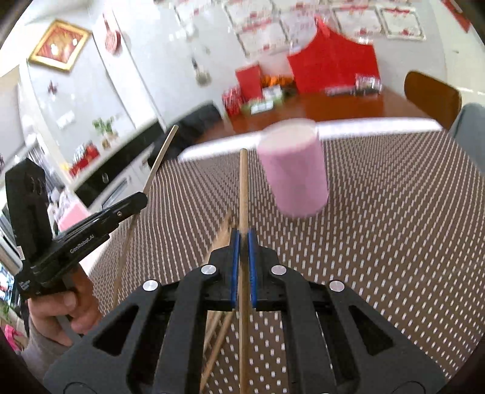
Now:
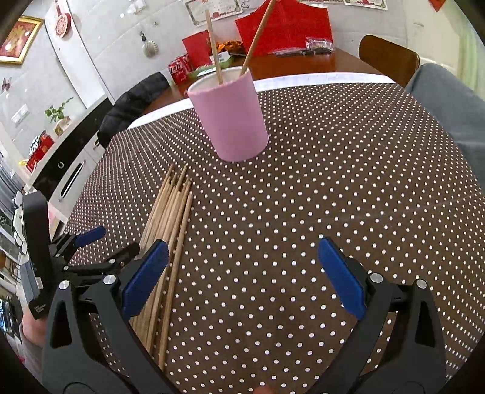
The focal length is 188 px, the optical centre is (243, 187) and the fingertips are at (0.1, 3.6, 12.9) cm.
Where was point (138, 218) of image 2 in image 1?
[192, 260]
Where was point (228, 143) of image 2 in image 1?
[291, 197]
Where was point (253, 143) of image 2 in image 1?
[314, 198]
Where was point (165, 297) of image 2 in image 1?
[214, 339]
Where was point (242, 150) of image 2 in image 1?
[303, 204]
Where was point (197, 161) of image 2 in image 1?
[256, 209]
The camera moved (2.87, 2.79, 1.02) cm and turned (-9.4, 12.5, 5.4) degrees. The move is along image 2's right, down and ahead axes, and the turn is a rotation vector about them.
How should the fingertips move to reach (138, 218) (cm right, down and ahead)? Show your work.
Match in image 1: (192, 260)
Lens distortion: too large to triangulate
Depth by eye ≈ 23.9 cm
Right of the camera ≈ -15.3 cm
Down from the camera ≈ 4.6 cm
Offset = (right, down, depth) - fingertips = (-15.3, 4.6, 23.9) - (0.1, 3.6, 12.9) = (-15.4, 1.0, 11.0) cm
Between the fingers? no
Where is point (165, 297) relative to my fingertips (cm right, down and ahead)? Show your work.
Match in image 1: (214, 339)
Lens distortion: too large to triangulate
Depth by eye ≈ 15.8 cm
Right of the camera ≈ -8.2 cm
Down from the camera ≈ 11.4 cm
Offset = (right, down, depth) - fingertips = (-8.2, 11.4, 15.8) - (0.1, 3.6, 12.9) = (-8.3, 7.8, 2.9) cm
Between the fingers? no
